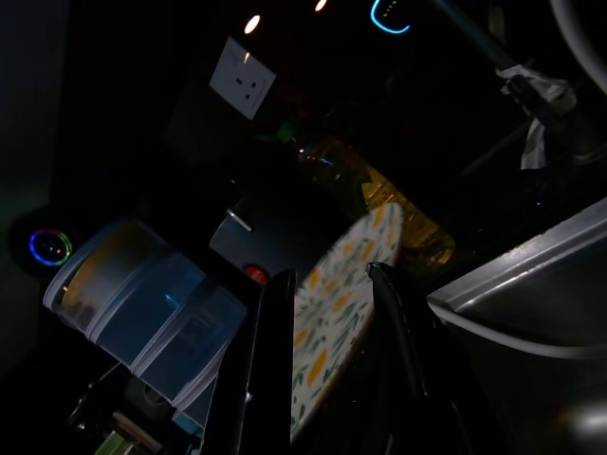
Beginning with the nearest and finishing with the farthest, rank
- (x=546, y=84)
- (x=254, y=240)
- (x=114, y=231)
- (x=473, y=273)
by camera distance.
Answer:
(x=546, y=84) < (x=473, y=273) < (x=254, y=240) < (x=114, y=231)

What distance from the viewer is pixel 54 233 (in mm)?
635

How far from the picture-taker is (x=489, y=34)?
0.345m

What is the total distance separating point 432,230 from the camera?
1.547ft

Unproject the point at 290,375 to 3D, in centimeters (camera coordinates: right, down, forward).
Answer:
(-0.2, 3.0, 7.4)

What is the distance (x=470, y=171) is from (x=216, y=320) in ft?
1.524

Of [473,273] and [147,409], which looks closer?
[473,273]

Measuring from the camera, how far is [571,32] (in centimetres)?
27.5

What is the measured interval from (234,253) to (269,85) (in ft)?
0.746

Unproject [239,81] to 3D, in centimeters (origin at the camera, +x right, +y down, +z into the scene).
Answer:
(-8.5, -18.6, 51.6)

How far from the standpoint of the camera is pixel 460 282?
0.433 meters

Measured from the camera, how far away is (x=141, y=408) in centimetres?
80.7

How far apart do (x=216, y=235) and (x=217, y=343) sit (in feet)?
0.758

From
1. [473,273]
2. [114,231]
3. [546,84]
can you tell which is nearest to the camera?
[546,84]

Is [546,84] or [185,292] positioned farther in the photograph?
[185,292]

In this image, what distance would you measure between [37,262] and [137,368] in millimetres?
248

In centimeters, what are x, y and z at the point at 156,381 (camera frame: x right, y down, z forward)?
(-24.2, 26.6, 63.4)

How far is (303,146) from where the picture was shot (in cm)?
48.9

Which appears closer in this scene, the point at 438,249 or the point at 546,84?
the point at 546,84

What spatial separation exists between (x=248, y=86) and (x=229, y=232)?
0.196 m

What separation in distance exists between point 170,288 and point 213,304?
0.080 meters

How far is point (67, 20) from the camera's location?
555 millimetres

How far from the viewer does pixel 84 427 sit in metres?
0.752
